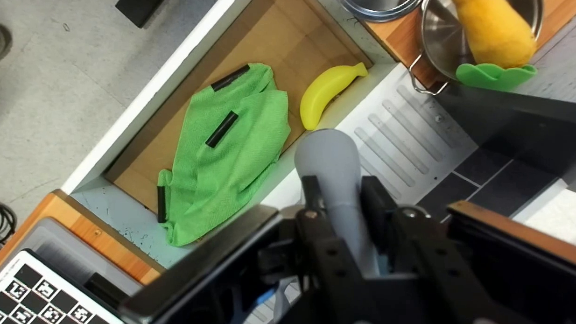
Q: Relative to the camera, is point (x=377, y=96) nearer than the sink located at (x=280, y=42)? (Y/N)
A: Y
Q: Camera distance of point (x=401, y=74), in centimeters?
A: 32.5 cm
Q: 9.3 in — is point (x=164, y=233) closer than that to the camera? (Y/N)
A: N
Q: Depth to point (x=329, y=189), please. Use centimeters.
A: 16.4 cm
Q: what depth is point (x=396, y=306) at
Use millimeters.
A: 86 mm
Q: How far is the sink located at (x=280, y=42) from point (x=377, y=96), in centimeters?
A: 14.2 cm
